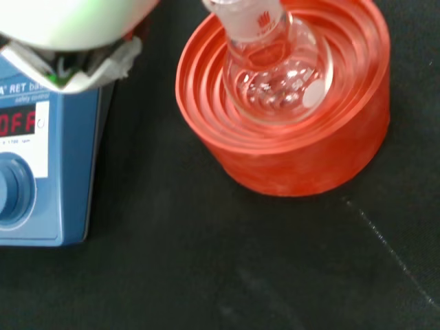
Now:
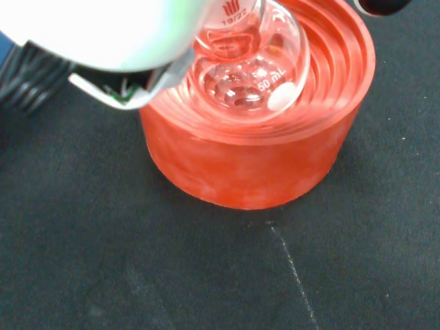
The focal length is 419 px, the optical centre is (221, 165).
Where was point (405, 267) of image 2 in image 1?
out of view
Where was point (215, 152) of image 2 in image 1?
[273, 161]
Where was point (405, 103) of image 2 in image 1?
out of view
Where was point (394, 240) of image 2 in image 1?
out of view
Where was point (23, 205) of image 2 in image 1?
[146, 242]
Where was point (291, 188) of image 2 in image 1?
[353, 164]
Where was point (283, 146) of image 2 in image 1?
[327, 138]
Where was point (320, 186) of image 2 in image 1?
[381, 151]
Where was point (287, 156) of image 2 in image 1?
[334, 143]
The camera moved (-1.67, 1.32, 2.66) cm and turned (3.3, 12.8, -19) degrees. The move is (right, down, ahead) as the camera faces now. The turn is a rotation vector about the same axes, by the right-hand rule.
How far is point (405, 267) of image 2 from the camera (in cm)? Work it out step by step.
In image 1: out of view, so can't triangulate
Depth ~ 16.7 cm
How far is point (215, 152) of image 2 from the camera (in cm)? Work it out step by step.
In image 1: (273, 161)
Lens distortion: small
Corrected for the turn = (273, 161) rotated by (-3.3, -12.8, 19) degrees = (175, 186)
Disparity in x = 175 - 215 = -40 px
Pixels from centre = 175 - 221 = -46 px
Depth = (focal length * move right - pixels from centre * move ahead) / disparity = (419 * (-1.67) - (-46) * 2.66) / (-40) = (-699.73 - (-122.36)) / (-40) = -577.37 / (-40) = 14.4 cm
